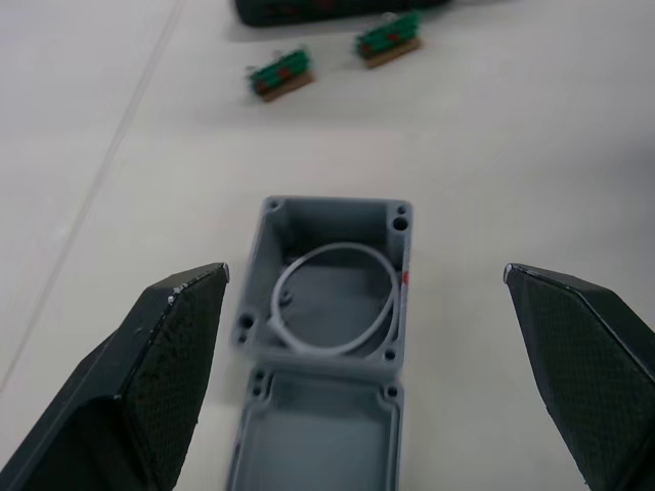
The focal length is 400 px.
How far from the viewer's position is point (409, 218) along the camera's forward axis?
183 mm

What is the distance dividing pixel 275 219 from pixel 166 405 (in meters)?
0.14

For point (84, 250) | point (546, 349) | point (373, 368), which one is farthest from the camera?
point (84, 250)

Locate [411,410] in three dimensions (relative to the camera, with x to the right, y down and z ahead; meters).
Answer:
(0.036, 0.071, 0.171)

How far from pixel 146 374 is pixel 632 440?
75 mm

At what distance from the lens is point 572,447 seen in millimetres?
74

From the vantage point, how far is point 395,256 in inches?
7.70

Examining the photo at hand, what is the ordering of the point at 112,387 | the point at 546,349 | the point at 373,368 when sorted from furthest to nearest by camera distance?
the point at 373,368 > the point at 546,349 > the point at 112,387

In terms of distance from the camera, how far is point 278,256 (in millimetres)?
213

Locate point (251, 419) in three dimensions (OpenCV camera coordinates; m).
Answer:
(-0.035, 0.081, 0.184)

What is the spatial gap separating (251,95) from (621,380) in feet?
0.97

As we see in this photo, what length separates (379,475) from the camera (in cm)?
16.3

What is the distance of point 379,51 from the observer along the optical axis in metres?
0.29

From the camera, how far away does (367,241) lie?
0.21 meters

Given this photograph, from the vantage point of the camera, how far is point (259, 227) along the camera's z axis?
0.20 m

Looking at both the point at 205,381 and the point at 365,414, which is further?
the point at 365,414

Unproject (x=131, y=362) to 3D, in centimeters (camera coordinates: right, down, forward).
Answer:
(-3.0, 1.8, 6.0)

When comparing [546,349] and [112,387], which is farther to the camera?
[546,349]

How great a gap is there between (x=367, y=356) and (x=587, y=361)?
109 mm

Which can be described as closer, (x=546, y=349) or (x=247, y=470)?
(x=546, y=349)

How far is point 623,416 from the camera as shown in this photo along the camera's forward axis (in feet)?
0.20

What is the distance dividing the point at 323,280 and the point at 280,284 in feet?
0.07
